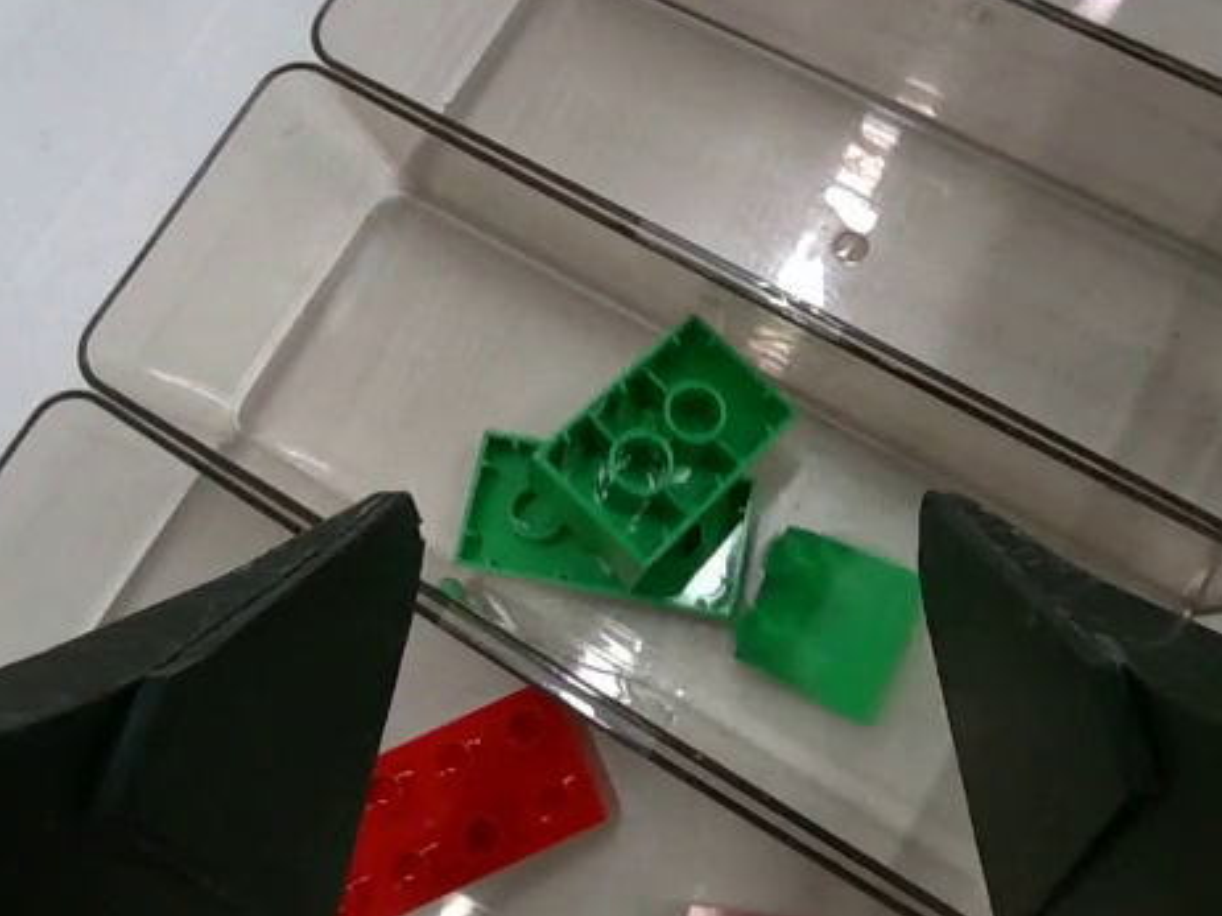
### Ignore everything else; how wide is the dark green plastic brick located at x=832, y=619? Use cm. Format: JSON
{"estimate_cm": 3.4}

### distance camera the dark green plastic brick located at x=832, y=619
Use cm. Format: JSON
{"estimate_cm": 22.9}

